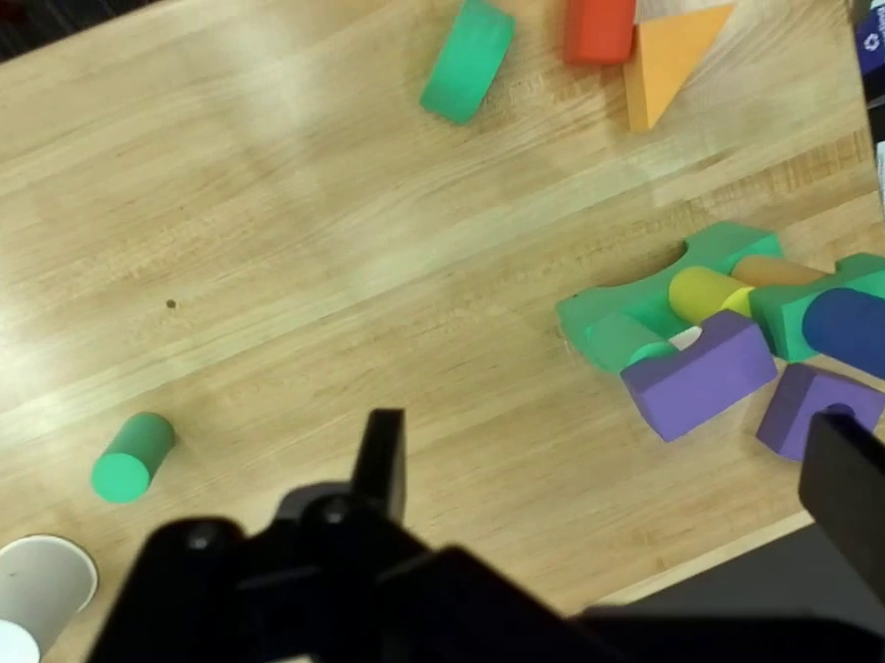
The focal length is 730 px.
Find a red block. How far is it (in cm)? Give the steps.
Position in the image: (611, 31)
Endpoints: (565, 32), (633, 32)
Span in pixels = 633 - 565 = 68 px
Actual span ≈ 4.5 cm
Depth = focal length × actual span / span in pixels = 730 × 4.5 / 68 = 48.3 cm
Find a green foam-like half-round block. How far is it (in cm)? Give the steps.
Position in the image: (478, 41)
Endpoints: (442, 49), (496, 73)
Span in pixels = √((496 - 442)² + (73 - 49)²) = 59 px
Actual span ≈ 3.8 cm
Depth = focal length × actual span / span in pixels = 730 × 3.8 / 59 = 47.0 cm
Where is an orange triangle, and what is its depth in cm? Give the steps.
Position in the image: (673, 38)
Endpoints: (637, 34), (690, 73)
Span in pixels = √((690 - 637)² + (73 - 34)²) = 66 px
Actual span ≈ 4.7 cm
Depth = focal length × actual span / span in pixels = 730 × 4.7 / 66 = 52.0 cm
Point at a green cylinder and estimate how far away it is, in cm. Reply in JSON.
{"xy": [124, 469], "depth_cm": 48.4}
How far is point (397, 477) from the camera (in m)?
0.141
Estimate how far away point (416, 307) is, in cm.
56.5
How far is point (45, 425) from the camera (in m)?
0.544
